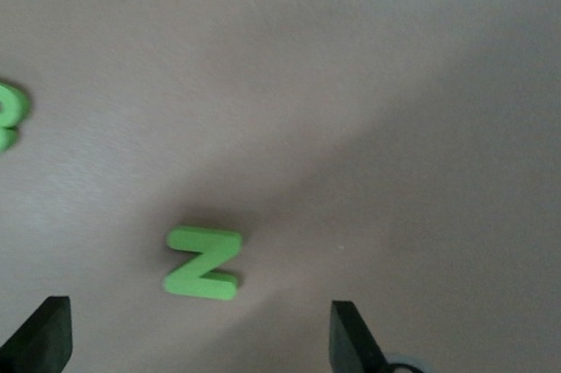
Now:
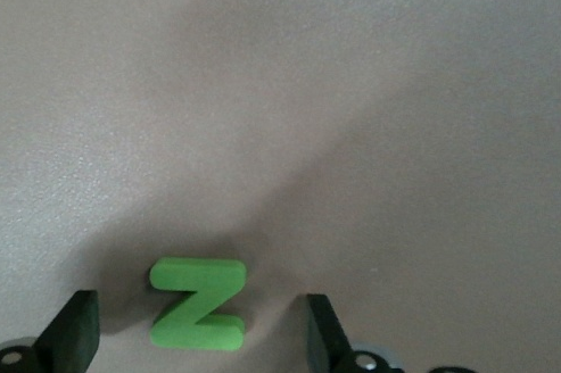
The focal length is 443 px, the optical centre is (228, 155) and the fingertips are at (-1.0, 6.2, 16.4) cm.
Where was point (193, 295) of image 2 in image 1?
[199, 255]
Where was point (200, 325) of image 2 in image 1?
[203, 279]
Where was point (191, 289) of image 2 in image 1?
[198, 250]
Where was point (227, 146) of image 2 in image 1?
[237, 143]
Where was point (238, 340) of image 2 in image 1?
[232, 292]
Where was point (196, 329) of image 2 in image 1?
[200, 281]
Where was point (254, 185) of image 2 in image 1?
[257, 174]
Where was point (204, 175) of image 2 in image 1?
[215, 164]
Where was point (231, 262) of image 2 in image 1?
[230, 232]
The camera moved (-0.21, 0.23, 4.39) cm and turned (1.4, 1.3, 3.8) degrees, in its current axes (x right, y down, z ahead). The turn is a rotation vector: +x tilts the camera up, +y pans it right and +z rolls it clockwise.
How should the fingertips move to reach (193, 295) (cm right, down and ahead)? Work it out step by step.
Same point in image 1: (199, 255)
Lens distortion: small
Corrected for the turn = (199, 255) rotated by (-1.4, -1.3, -3.8) degrees = (196, 269)
Disparity in y = 269 - 295 = -26 px
Pixels from centre = 269 - 155 = 114 px
Depth = (focal length × move down - pixels from centre × move ahead) / disparity = (443 × 0.23 - 114 × 4.39) / (-26) = (101.89 - 500.46) / (-26) = -398.57 / (-26) = 15.3 cm
Right of the camera = (x - centre x) × depth / focal length = (193 - 228) × 15.3 / 443 = -1.2 cm
Down from the camera = (y - centre y) × depth / focal length = (295 - 155) × 15.3 / 443 = 4.8 cm
From the fingertips = (right, down, depth) - fingertips = (-1.2, 4.8, 15.3) - (-1.0, 6.2, 16.4) = (-0.2, -1.4, -1.1) cm
Is that point where the fingertips would close? maybe
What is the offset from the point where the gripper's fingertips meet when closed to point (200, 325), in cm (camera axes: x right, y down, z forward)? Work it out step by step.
Same point in image 1: (203, 279)
Lens distortion: small
Corrected for the turn = (203, 279) rotated by (-1.4, -1.3, -3.8) degrees = (201, 293)
Disparity in y = 293 - 325 = -32 px
Pixels from centre = 293 - 155 = 138 px
Depth = (focal length × move down - pixels from centre × move ahead) / disparity = (443 × 0.23 - 138 × 4.39) / (-32) = (101.89 - 605.82) / (-32) = -503.93 / (-32) = 15.7 cm
Right of the camera = (x - centre x) × depth / focal length = (200 - 228) × 15.7 / 443 = -1.0 cm
Down from the camera = (y - centre y) × depth / focal length = (325 - 155) × 15.7 / 443 = 6.0 cm
From the fingertips = (right, down, depth) - fingertips = (-1.0, 6.0, 15.7) - (-1.0, 6.2, 16.4) = (0.0, -0.2, -0.7) cm
Is that point where the fingertips would close? yes
